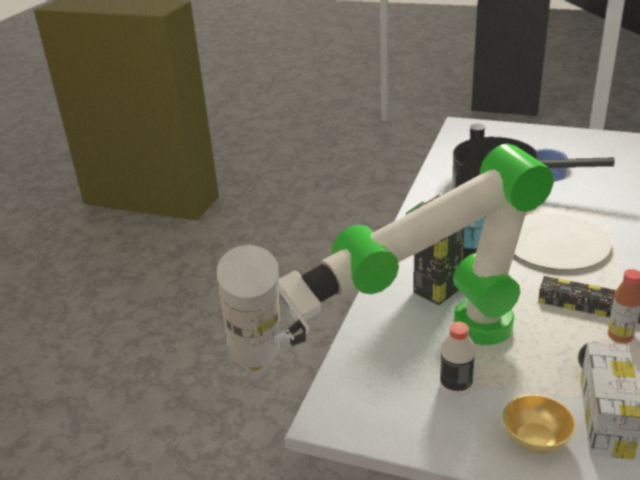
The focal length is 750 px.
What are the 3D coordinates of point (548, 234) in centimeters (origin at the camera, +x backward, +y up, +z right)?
(-167.0, 1.2, 51.1)

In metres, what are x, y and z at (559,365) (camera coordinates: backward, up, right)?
(-1.319, -0.222, 0.423)

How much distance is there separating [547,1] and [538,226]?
2298 millimetres

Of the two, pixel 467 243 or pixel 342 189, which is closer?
pixel 467 243

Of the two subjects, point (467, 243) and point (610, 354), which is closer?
point (610, 354)

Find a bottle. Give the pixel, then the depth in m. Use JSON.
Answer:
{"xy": [457, 362], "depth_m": 1.225}

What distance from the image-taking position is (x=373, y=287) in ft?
4.090

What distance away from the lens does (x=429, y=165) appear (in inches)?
78.51

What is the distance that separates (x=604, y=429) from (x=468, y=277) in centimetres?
35.5

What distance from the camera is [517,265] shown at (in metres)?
1.583

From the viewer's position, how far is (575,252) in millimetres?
1605

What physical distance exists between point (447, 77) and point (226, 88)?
1.331m

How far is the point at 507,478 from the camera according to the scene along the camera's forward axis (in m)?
1.120

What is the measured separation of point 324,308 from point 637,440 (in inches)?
62.76

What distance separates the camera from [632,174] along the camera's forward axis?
1892 millimetres

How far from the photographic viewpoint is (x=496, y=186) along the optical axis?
123.4 cm

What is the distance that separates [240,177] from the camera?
11.556ft

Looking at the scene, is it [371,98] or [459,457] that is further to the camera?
[371,98]
